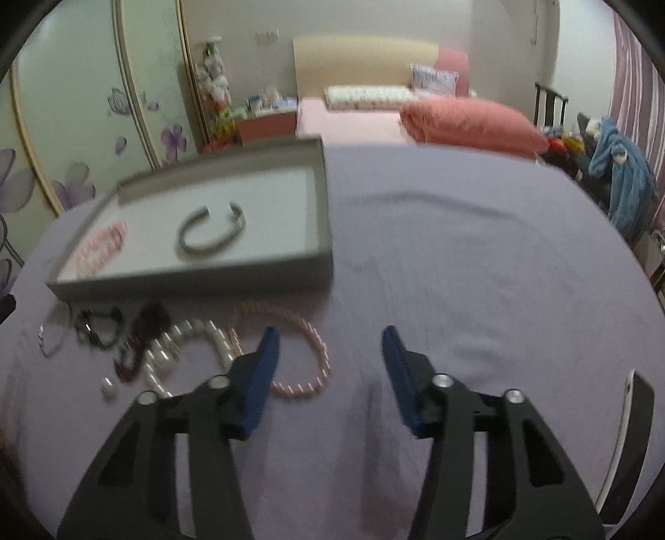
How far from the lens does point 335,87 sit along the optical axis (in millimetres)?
1590

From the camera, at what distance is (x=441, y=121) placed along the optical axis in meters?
0.86

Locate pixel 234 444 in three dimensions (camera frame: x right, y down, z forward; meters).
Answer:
(-0.051, 0.092, 0.105)

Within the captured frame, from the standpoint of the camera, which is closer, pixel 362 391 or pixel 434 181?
pixel 362 391

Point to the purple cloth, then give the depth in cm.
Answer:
(478,270), 17.5 cm

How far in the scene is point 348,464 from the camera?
99mm

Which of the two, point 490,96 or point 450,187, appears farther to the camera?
point 490,96

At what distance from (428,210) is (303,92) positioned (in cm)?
199.9

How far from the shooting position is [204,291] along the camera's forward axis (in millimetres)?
161

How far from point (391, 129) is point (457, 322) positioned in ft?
4.34

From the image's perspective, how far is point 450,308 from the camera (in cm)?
15.6

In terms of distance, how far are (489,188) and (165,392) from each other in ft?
1.22

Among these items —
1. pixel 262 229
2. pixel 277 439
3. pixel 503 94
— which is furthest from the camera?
pixel 503 94

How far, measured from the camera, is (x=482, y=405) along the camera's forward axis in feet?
0.21

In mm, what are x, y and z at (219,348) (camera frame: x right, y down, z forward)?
(-70, 48, 143)

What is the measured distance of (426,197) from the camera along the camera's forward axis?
0.789 feet

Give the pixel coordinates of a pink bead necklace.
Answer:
(308, 366)

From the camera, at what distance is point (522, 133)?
0.81 meters

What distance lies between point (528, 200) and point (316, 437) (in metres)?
0.34

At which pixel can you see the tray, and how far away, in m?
(208, 278), 0.149 m
